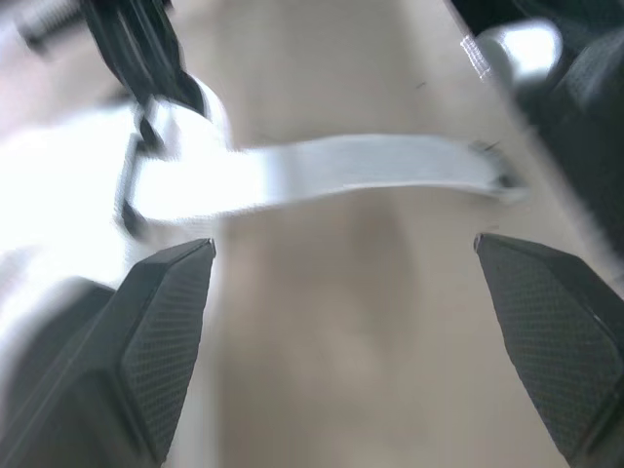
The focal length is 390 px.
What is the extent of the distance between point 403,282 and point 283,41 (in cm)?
16.7

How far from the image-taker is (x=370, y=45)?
0.205 meters

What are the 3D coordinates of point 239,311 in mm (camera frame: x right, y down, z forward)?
(-31, 33, 159)

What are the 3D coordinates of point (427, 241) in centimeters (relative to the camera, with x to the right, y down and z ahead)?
(4.3, 0.4, 14.5)

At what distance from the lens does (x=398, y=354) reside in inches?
5.18

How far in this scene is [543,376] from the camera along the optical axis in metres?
0.073

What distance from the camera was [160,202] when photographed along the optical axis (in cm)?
11.2

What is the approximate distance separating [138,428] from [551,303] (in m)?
0.074

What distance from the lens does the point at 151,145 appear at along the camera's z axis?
4.69 inches

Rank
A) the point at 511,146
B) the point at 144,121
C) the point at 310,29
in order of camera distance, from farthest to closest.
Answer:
the point at 310,29, the point at 511,146, the point at 144,121

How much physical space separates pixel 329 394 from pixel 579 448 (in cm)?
8.3

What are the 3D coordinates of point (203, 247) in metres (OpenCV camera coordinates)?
(-0.028, 0.004, 0.098)

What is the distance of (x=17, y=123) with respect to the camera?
28.5 centimetres

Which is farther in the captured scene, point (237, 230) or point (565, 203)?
point (237, 230)

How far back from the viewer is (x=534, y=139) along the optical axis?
0.151 meters

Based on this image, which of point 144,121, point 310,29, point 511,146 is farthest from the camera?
point 310,29

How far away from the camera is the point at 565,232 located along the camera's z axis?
0.430ft

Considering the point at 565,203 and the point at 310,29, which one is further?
the point at 310,29

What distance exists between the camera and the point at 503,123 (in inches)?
6.22

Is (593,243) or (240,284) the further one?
(240,284)

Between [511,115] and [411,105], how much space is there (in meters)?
0.042

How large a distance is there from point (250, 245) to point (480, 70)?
0.430 feet

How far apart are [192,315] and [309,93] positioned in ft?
0.495
